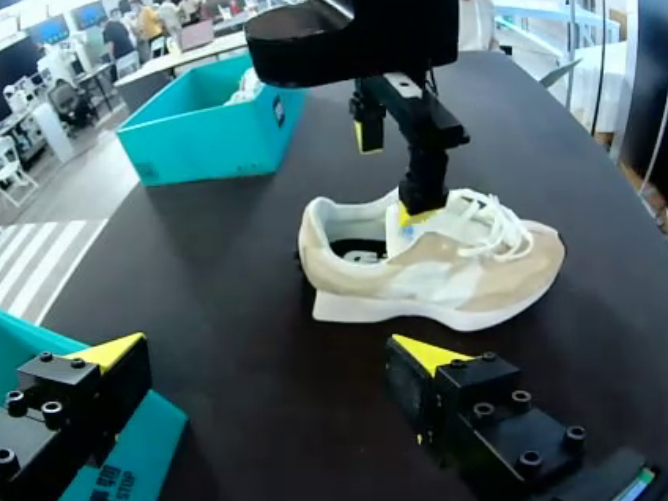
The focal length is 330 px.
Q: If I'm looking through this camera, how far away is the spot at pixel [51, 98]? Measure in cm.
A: Approximately 323.7 cm
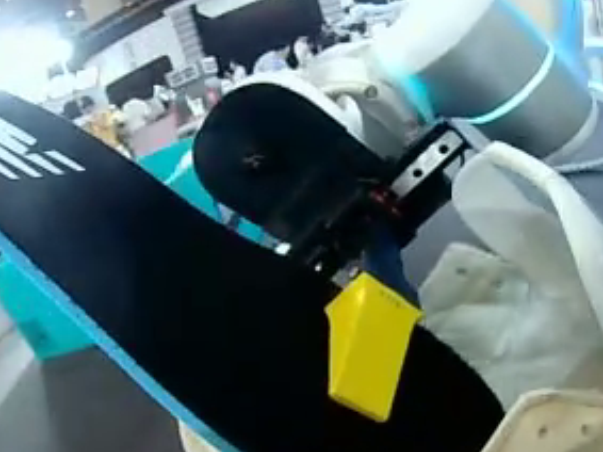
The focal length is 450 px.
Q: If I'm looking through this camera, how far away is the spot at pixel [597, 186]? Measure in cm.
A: Approximately 43.0 cm
